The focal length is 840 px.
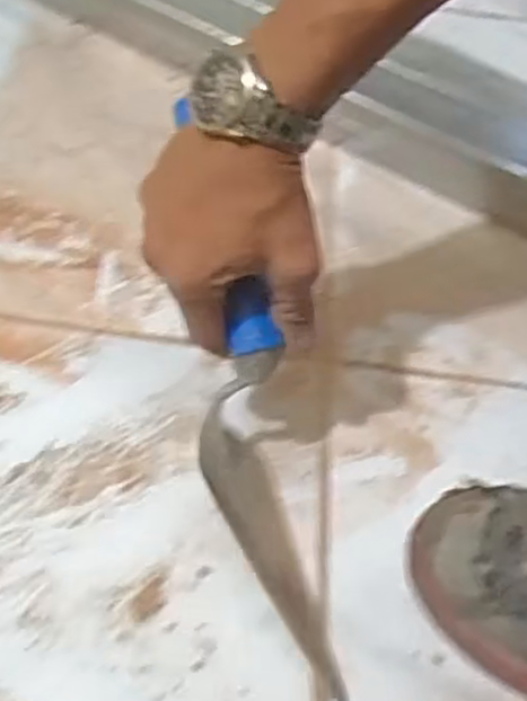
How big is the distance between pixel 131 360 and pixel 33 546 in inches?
5.19

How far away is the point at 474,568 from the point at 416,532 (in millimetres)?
34

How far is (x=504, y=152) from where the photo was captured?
64.1 centimetres

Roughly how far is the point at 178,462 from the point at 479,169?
0.321 m

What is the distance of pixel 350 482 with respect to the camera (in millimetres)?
523

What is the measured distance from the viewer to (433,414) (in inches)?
21.89

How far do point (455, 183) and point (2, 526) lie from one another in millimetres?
409

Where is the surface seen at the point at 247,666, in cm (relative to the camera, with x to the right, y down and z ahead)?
(-0.9, 16.6, 46.0)

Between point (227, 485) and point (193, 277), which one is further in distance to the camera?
point (227, 485)

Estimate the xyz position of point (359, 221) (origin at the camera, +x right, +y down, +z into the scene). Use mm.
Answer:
(72, -98, 632)

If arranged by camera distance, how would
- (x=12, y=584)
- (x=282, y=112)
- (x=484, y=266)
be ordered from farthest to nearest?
(x=484, y=266) > (x=12, y=584) > (x=282, y=112)

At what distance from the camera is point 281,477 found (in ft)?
1.695

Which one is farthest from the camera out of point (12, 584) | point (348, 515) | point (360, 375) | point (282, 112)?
point (360, 375)

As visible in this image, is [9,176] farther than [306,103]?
Yes

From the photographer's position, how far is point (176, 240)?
1.348 ft

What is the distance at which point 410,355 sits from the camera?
1.901ft

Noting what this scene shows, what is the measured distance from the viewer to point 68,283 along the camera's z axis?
56.7 centimetres

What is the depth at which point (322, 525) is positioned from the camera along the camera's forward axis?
50.7 cm

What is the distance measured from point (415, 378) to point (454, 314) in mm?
62

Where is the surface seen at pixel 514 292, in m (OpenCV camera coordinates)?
(0.179, -0.043, 0.618)

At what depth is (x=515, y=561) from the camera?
0.464 meters

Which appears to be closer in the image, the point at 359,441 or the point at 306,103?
the point at 306,103

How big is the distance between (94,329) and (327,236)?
0.613 feet
